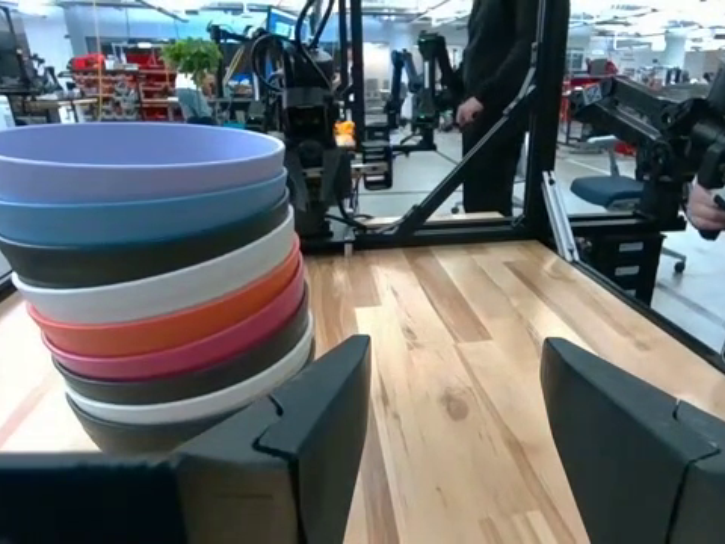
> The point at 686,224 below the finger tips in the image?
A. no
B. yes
A.
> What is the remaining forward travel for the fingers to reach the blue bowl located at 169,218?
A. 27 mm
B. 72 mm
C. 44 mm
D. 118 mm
D.
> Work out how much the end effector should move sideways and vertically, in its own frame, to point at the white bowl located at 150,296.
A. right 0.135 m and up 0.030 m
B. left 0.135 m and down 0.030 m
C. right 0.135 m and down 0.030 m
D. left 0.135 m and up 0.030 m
B.
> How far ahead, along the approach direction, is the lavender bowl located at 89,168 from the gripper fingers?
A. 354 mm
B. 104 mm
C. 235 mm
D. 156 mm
B.
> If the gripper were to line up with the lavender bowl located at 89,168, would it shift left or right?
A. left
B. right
A.
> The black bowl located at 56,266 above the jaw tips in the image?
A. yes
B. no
A.
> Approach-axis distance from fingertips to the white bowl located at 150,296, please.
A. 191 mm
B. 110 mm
B.
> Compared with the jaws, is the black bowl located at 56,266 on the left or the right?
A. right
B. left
B.
